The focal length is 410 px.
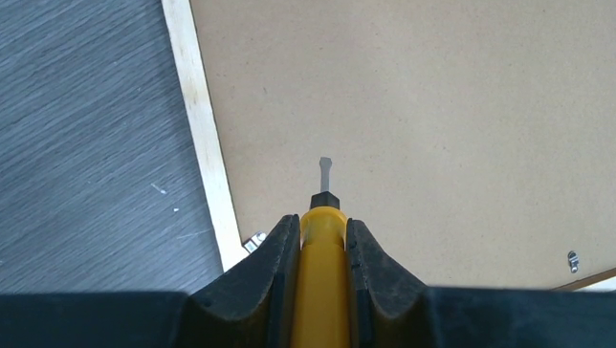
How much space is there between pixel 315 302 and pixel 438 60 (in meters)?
0.238

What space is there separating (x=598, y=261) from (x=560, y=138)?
14.0cm

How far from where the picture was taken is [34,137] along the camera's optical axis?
0.810 ft

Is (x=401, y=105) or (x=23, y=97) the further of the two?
(x=401, y=105)

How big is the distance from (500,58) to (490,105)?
0.035m

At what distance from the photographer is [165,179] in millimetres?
270

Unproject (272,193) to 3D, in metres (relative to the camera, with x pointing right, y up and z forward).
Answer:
(-0.024, -0.013, 0.282)

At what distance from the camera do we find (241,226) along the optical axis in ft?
0.932

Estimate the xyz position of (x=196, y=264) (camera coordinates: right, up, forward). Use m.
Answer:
(-0.076, -0.062, 0.286)

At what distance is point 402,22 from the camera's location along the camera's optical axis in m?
0.277

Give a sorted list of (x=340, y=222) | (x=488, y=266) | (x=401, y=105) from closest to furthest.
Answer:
(x=340, y=222) < (x=401, y=105) < (x=488, y=266)

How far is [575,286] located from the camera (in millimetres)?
366

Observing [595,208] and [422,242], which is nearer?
[422,242]

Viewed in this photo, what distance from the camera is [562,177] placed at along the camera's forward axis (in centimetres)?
33.9

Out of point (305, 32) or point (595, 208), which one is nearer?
point (305, 32)

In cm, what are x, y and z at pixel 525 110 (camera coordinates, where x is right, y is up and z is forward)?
(17.1, 5.0, 31.5)

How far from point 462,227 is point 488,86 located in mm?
111

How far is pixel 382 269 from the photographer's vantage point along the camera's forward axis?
0.094 m

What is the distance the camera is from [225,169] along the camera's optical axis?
0.891ft

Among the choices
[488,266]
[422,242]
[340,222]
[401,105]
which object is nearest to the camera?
[340,222]

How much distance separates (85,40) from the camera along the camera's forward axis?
0.796ft

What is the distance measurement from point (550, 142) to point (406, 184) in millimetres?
132

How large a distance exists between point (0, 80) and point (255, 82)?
0.142 metres
